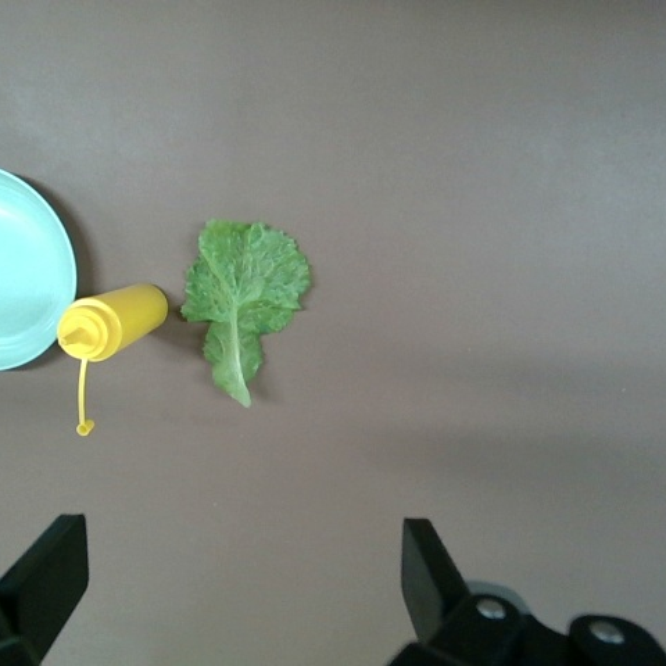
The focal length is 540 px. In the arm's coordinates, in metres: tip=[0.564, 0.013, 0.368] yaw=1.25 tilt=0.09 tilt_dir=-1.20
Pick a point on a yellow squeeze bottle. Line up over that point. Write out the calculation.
Yellow squeeze bottle: pixel (97, 325)
Where the gripper would land: (295, 331)
Offset right in the picture ≈ -0.135 m
Offset up in the picture ≈ 0.030 m
Picture right, in the arm's axes = (cos(yaw), sin(yaw)) = (cos(1.25), sin(1.25)) = (0.315, 0.949)
Picture up, in the arm's axes = (-sin(yaw), cos(yaw)) = (-0.949, 0.315)
Move = offset right × picture right + offset up × picture up = -0.135 × (0.315, 0.949) + 0.030 × (-0.949, 0.315) = (-0.071, -0.119) m
Target = tip + move = (0.564, 0.013) + (-0.071, -0.119) = (0.493, -0.106) m
Distance to move = √((-0.071)² + (-0.119)²) = 0.139 m
Lined up before the move (within 0.02 m)? 0.139 ≥ 0.02, so no
